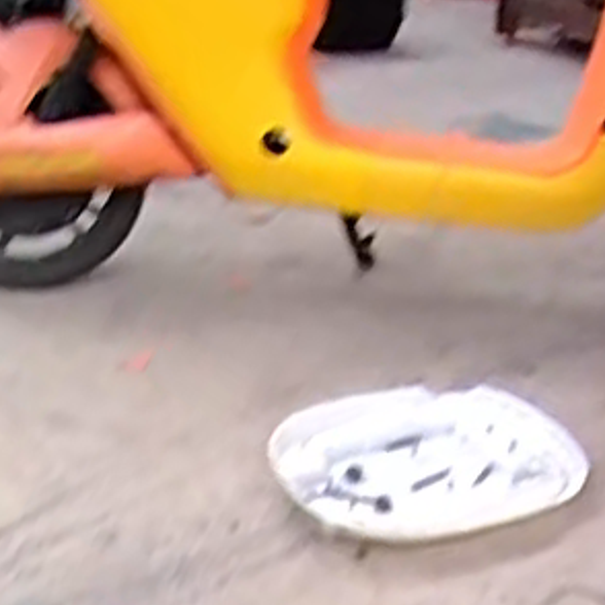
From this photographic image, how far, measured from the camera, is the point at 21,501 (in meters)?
1.347

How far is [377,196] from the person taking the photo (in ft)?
5.567

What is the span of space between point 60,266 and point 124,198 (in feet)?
0.482

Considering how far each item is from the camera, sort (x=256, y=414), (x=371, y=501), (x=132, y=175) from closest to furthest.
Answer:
(x=371, y=501) < (x=256, y=414) < (x=132, y=175)

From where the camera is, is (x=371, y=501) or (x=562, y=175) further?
(x=562, y=175)

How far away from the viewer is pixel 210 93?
164.7 cm

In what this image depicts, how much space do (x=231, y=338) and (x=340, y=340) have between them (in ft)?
0.530

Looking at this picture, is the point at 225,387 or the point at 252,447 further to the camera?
the point at 225,387

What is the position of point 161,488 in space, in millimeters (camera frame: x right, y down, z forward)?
(-154, 204, 1357)

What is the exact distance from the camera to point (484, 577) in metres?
1.225

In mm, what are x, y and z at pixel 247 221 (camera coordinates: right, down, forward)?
(-93, -143, 2066)

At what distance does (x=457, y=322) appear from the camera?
5.882 feet

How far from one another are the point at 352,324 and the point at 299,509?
1.918 ft

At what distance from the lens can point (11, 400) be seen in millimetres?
1540

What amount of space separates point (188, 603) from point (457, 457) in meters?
0.379

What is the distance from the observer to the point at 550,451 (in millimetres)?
1392

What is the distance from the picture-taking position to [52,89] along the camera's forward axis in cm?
170.5

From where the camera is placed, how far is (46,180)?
169.2 cm

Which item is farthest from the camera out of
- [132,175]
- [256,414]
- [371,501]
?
[132,175]

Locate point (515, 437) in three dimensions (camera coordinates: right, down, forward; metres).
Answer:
(0.255, 0.160, 1.414)

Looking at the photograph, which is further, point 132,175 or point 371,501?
point 132,175

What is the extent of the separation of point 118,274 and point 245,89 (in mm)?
363

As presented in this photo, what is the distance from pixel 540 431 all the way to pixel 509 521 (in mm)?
164
